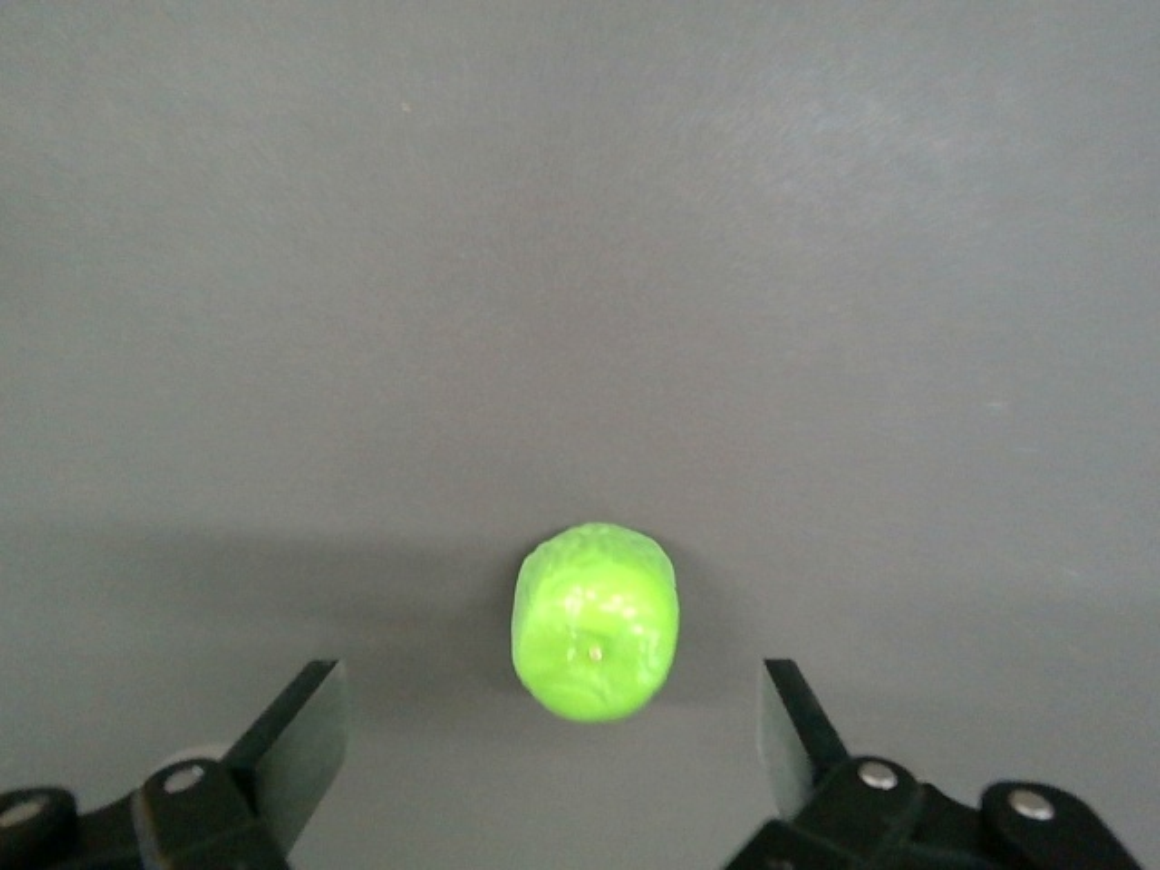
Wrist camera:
(1) Could you tell me whether the apple would fit into a gap 0.1 m wide? Return a boolean.
Solution: True
(2) the depth at the apple? Give it in metres.
Solution: 0.261
